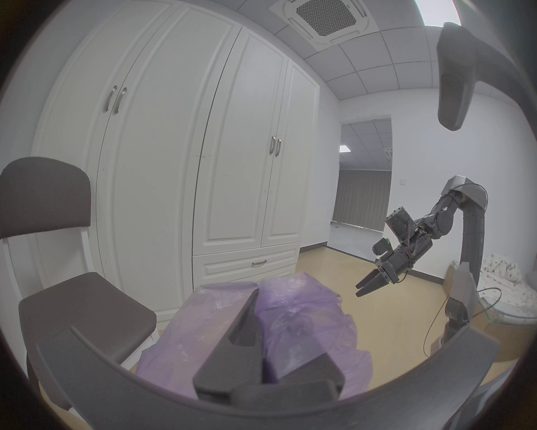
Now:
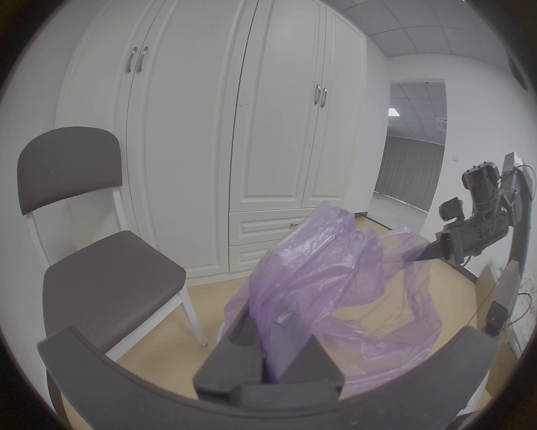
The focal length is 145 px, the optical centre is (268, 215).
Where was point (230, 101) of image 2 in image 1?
[195, 152]
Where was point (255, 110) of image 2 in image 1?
[217, 161]
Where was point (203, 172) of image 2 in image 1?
[168, 217]
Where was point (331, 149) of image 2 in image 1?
[285, 192]
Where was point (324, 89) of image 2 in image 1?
[278, 139]
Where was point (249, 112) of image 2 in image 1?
[212, 163]
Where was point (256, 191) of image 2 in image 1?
[217, 234]
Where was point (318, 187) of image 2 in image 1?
[275, 227]
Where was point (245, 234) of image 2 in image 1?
[208, 275]
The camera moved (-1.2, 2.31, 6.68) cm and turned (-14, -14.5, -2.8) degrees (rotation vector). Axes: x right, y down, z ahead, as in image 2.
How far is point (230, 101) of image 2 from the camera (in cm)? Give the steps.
Match in image 1: (195, 152)
Lens distortion: too large to triangulate
Depth ≈ 44.5 cm
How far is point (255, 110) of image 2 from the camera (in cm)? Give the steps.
Match in image 1: (217, 161)
Lens distortion: too large to triangulate
Depth ≈ 49.6 cm
